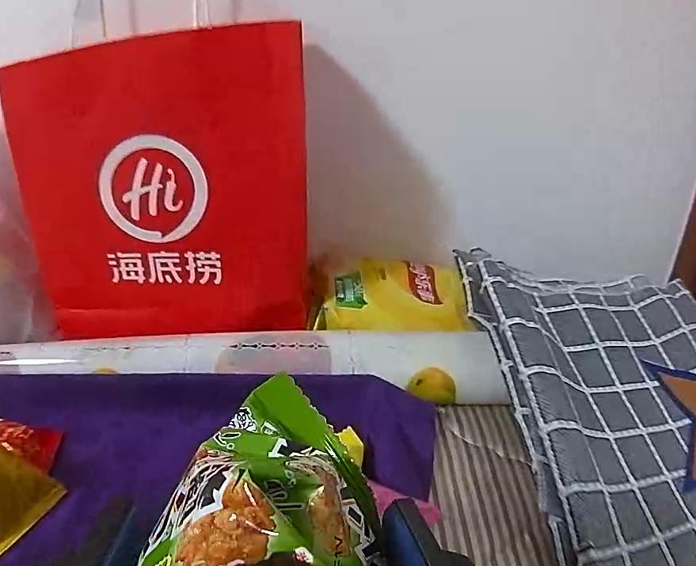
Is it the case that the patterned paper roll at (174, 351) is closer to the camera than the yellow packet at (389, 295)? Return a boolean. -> True
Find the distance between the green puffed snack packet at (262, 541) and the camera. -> 7.3 cm
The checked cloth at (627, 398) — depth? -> 33.9 cm
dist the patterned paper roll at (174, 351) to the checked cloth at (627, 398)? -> 35.6 cm
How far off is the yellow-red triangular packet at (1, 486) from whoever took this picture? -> 21.4 cm
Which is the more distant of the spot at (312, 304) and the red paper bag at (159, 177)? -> The spot at (312, 304)
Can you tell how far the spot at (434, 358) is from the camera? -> 36.3 cm
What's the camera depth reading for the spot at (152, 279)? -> 36.6 cm
